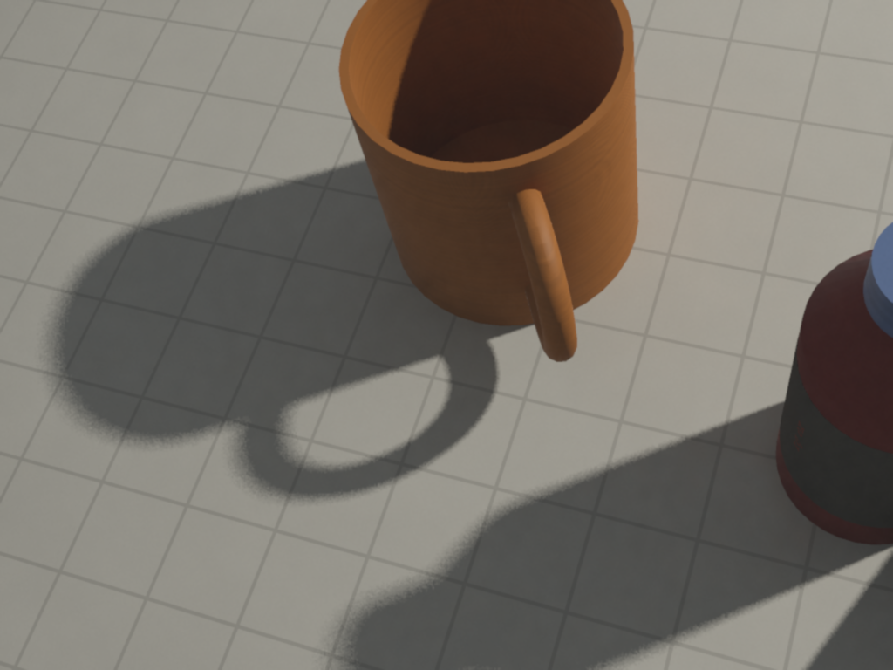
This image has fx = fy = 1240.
the point at (568, 125) depth value:
445 millimetres
camera depth of the mug at (494, 112):
447 millimetres
straight-line distance the mug at (494, 112) to the point at (162, 162):
129 millimetres
measured depth of the point at (704, 39):
462 millimetres
